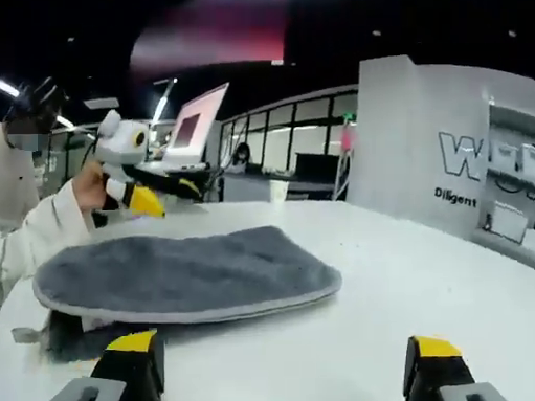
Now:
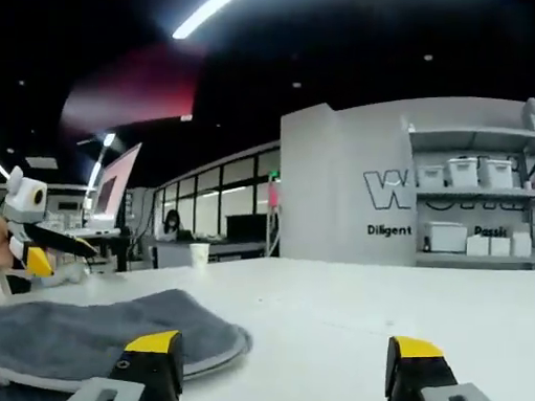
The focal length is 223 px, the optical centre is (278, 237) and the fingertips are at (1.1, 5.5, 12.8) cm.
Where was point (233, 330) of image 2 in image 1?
[330, 269]
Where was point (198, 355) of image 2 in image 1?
[304, 288]
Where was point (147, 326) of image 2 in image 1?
[251, 260]
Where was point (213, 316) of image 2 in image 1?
[309, 255]
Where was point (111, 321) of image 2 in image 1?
[214, 254]
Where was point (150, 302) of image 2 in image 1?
[248, 236]
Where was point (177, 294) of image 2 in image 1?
[273, 231]
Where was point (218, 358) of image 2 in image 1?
[318, 293]
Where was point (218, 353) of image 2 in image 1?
[319, 288]
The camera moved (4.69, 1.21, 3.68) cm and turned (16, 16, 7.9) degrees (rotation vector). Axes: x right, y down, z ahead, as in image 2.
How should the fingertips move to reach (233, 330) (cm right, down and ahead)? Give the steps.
Match in image 1: (330, 269)
Lens distortion: too large to triangulate
Depth ≈ 21.3 cm
Right of the camera ≈ -4.6 cm
Down from the camera ≈ 9.6 cm
From the fingertips = (right, down, depth) - fingertips = (-4.6, 9.6, 21.3) - (1.1, 5.5, 12.8) = (-5.7, 4.1, 8.5) cm
Between the fingers? no
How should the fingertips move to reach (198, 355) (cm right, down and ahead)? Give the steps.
Match in image 1: (304, 288)
Lens distortion: too large to triangulate
Depth ≈ 15.7 cm
Right of the camera ≈ -6.6 cm
Down from the camera ≈ 9.8 cm
From the fingertips = (right, down, depth) - fingertips = (-6.6, 9.8, 15.7) - (1.1, 5.5, 12.8) = (-7.7, 4.3, 2.9) cm
Between the fingers? no
